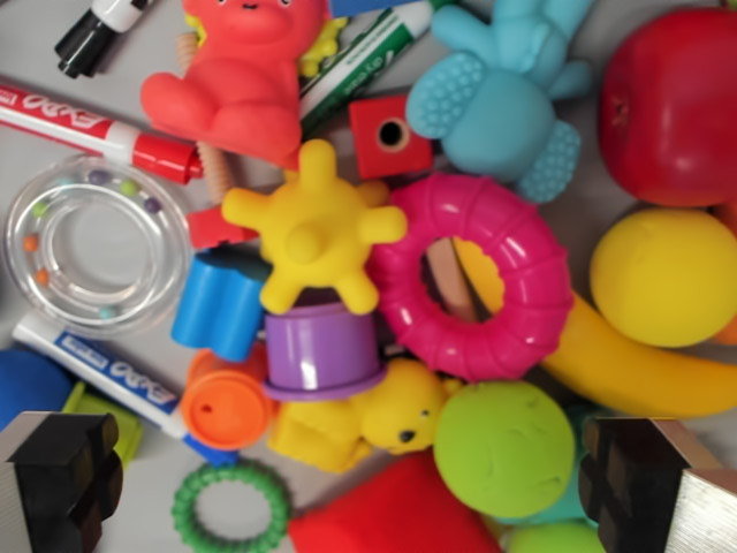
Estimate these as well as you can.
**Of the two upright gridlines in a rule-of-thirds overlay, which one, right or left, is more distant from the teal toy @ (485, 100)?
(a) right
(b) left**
(b) left

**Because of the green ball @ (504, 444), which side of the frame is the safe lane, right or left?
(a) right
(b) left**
(b) left

